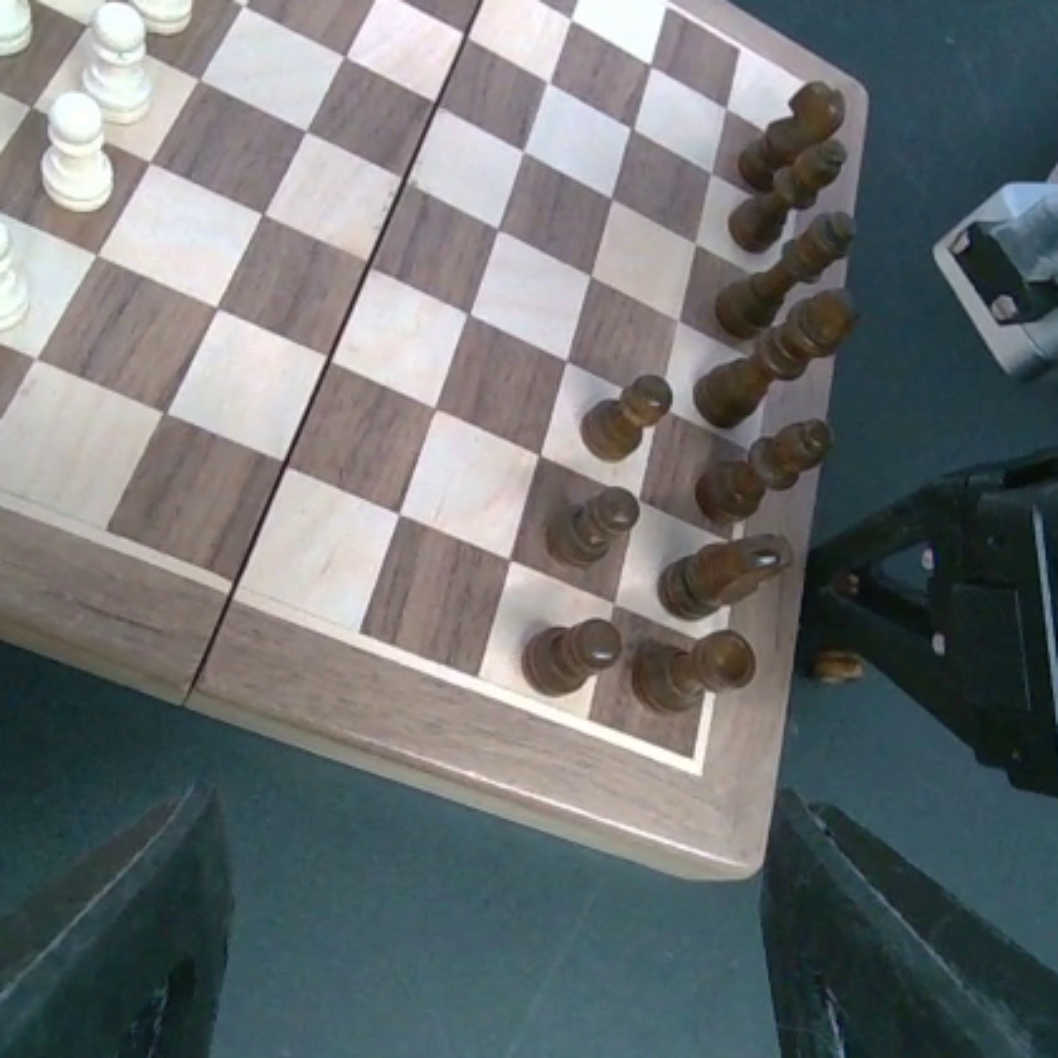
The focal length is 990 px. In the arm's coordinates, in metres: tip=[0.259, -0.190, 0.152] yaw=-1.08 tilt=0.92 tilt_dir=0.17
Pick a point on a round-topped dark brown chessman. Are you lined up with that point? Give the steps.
Round-topped dark brown chessman: at (560, 656)
Going straight down, the gripper lands at: (254, 898)
Offset right in the image ≈ 0.057 m
Offset up in the image ≈ 0.052 m
Image right, in the arm's axes = (cos(yaw), sin(yaw)) = (cos(-1.08), sin(-1.08)) = (0.471, -0.882)
Image up, in the arm's axes = (-sin(yaw), cos(yaw)) = (0.882, 0.471)
Move = offset right · image right + offset up · image up = 0.057 · (0.471, -0.882) + 0.052 · (0.882, 0.471) = (0.073, -0.026) m
Target = tip + move = (0.259, -0.190) + (0.073, -0.026) = (0.332, -0.216) m
Distance to move = √(0.073² + (-0.026)²) = 0.077 m
Lined up (within 0.02 m)? 0.077 ≥ 0.02, so no
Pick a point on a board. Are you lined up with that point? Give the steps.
Board: at (258, 467)
Going straight down, the gripper lands at: (254, 898)
Offset right in the image ≈ -0.014 m
Offset up in the image ≈ 0.091 m
Image right, in the arm's axes = (cos(yaw), sin(yaw)) = (cos(-1.08), sin(-1.08)) = (0.471, -0.882)
Image up, in the arm's axes = (-sin(yaw), cos(yaw)) = (0.882, 0.471)
Move = offset right · image right + offset up · image up = -0.014 · (0.471, -0.882) + 0.091 · (0.882, 0.471) = (0.074, 0.055) m
Target = tip + move = (0.259, -0.190) + (0.074, 0.055) = (0.333, -0.135) m
Distance to move = √(0.074² + 0.055²) = 0.092 m
Lined up (within 0.02 m)? 0.092 ≥ 0.02, so no
